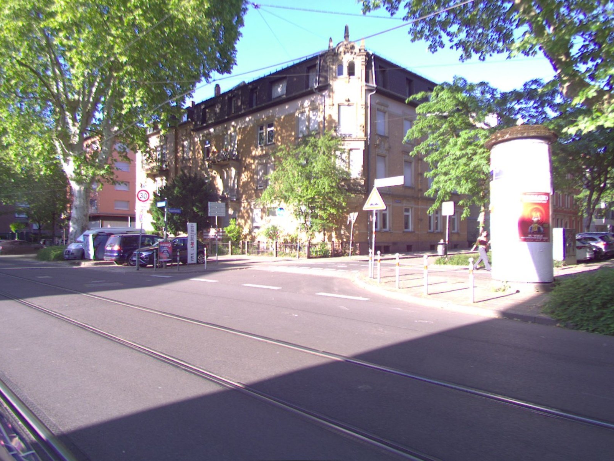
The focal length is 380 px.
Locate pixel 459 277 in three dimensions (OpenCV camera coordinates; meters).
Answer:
(5.29, 1.58, 13.44)

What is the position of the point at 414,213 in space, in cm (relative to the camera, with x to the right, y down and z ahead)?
(876, -136, 3137)

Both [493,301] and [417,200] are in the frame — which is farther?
[417,200]

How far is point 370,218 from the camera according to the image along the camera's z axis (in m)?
27.6

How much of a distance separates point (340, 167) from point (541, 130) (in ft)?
57.2

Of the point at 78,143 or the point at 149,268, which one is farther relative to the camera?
the point at 78,143

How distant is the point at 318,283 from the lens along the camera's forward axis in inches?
498

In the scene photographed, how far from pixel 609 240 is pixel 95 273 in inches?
1091

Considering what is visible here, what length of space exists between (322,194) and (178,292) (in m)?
15.0

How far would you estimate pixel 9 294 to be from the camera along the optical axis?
1044cm

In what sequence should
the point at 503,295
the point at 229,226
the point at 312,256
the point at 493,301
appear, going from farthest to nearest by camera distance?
1. the point at 229,226
2. the point at 312,256
3. the point at 503,295
4. the point at 493,301

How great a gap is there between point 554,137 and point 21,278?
61.6 ft

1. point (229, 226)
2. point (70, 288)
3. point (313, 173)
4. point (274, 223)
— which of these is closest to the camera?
point (70, 288)

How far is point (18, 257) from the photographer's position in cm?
3135

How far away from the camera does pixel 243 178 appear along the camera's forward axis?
33548mm

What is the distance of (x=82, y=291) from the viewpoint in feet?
35.9

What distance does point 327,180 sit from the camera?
24.2 m

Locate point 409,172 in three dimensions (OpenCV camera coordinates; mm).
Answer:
(8333, -4561, 31239)

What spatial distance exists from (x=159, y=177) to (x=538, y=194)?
38.0m

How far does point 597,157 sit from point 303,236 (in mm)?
20878

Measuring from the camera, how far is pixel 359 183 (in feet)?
86.4

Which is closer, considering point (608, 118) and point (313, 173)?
point (608, 118)

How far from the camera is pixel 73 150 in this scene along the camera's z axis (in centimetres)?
2740
